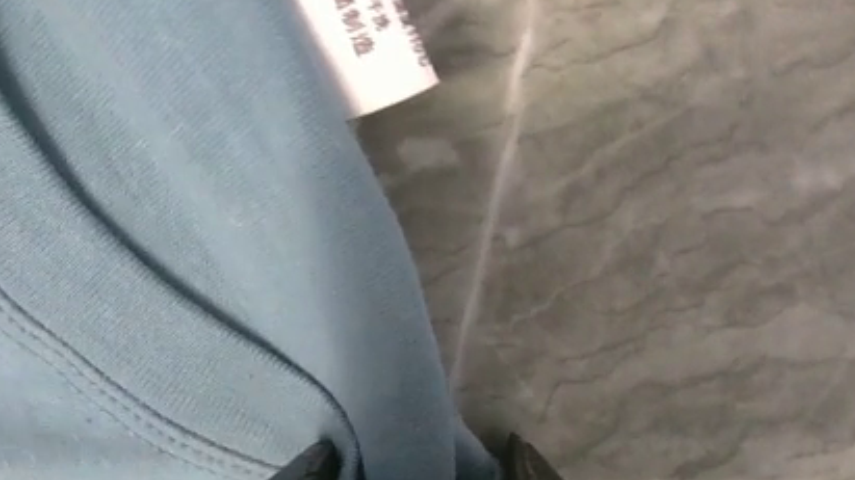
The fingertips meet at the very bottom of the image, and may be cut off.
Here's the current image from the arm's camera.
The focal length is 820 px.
Query: left/right distance from the fingertips to the grey-blue cloth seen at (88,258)
Tell me briefly.
Result: 5.4 centimeters to the left.
